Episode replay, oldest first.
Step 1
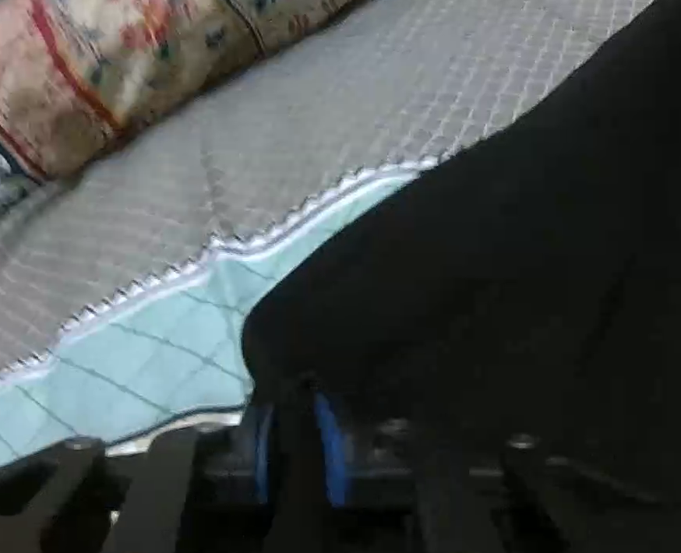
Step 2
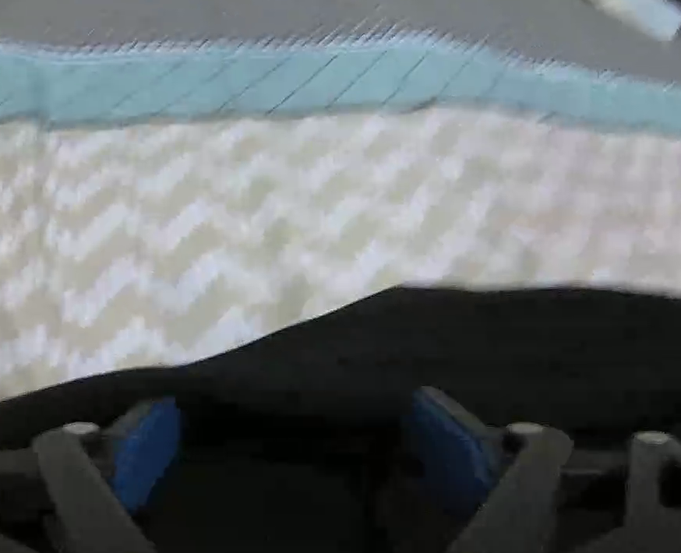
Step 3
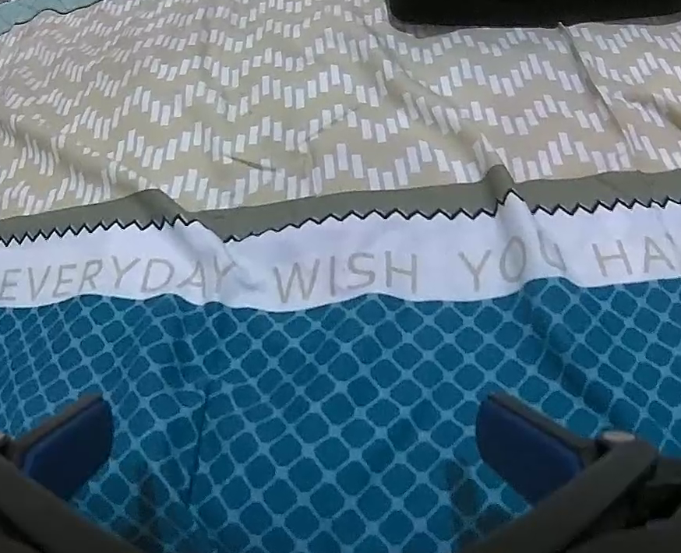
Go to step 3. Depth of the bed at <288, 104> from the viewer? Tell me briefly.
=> 299 millimetres from the camera.
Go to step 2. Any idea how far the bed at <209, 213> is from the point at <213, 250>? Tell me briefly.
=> It's about 23 millimetres.
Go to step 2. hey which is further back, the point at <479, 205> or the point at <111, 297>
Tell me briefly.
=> The point at <479, 205> is more distant.
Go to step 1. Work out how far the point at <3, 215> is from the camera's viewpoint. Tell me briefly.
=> The depth is 360 millimetres.
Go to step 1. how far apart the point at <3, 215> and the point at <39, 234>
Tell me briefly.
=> Around 50 millimetres.
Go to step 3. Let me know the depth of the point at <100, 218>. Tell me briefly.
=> That's 273 millimetres.
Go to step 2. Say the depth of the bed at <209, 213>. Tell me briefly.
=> Maybe 263 millimetres.
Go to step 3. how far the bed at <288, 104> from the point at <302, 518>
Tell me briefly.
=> About 208 millimetres.
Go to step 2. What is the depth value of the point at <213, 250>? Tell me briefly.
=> 248 millimetres.
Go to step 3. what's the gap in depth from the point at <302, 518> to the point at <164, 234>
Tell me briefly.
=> About 79 millimetres.
